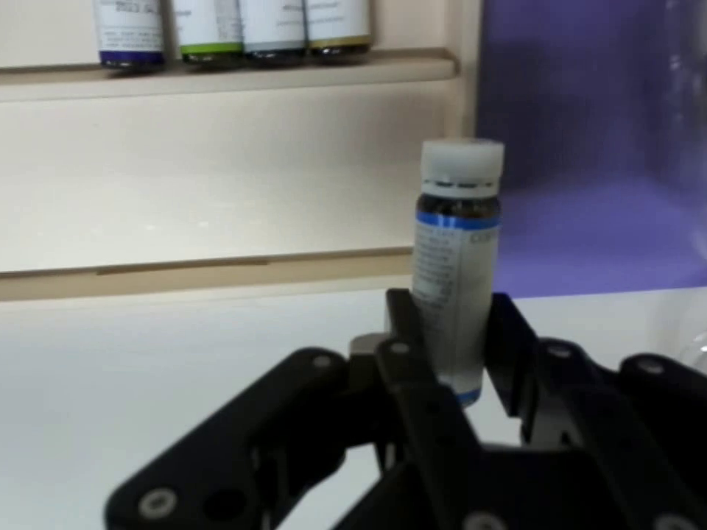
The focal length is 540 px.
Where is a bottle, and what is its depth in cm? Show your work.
Position in the image: (459, 266)
Opposite edges: (412, 269), (492, 275)
Span in pixels = √((492 - 412)² + (275 - 269)²) = 80 px
Physical span ≈ 2.3 cm
Depth = focal length × physical span / span in pixels = 540 × 2.3 / 80 = 15.5 cm
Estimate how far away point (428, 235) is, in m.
0.15
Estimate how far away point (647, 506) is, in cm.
7.3
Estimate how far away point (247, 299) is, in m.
0.27
